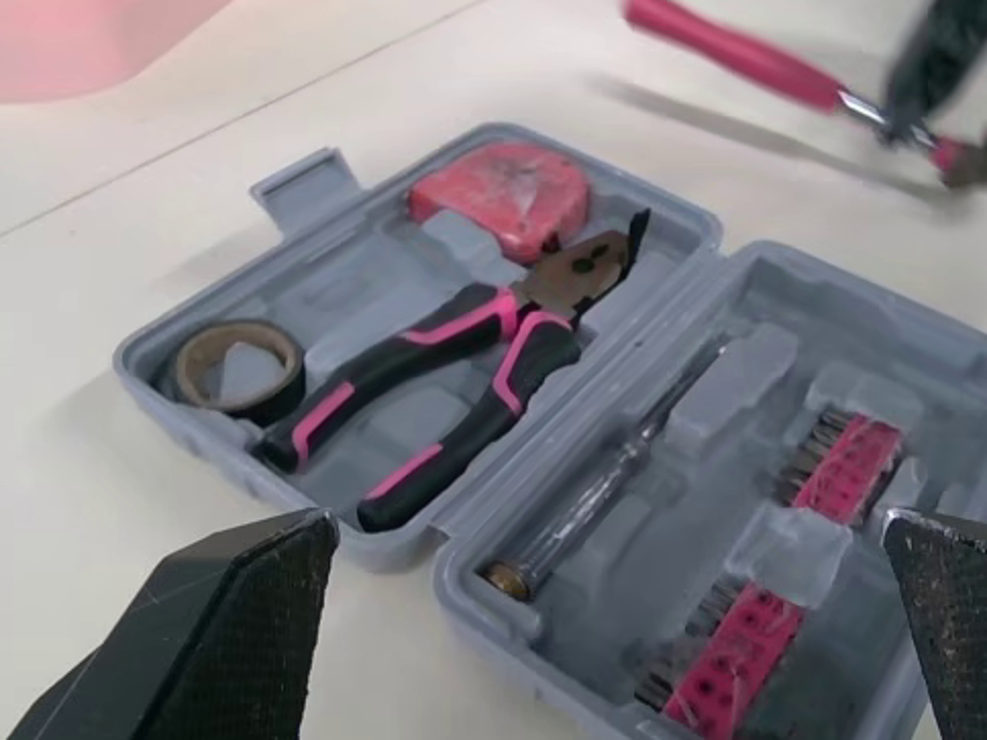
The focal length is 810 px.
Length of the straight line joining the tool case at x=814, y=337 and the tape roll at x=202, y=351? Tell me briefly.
Close to 21.1 centimetres.
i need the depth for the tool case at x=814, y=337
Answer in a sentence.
It's roughly 28.8 centimetres from the lens.
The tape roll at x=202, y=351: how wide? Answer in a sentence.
It's about 4.3 centimetres across.
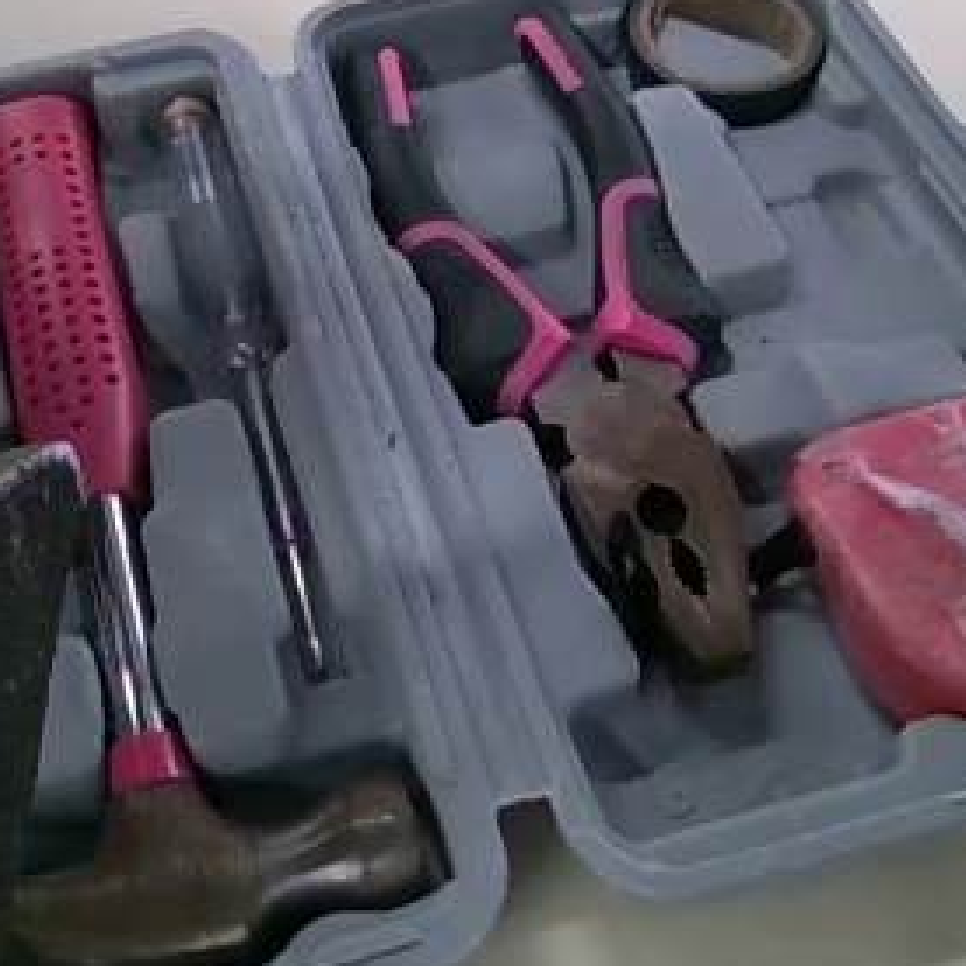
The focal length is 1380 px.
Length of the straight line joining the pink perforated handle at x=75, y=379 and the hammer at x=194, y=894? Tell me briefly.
Close to 9.2 centimetres.
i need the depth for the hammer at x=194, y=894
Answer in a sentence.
It's roughly 18.5 centimetres from the lens.
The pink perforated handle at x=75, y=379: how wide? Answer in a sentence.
It's about 2.2 centimetres across.
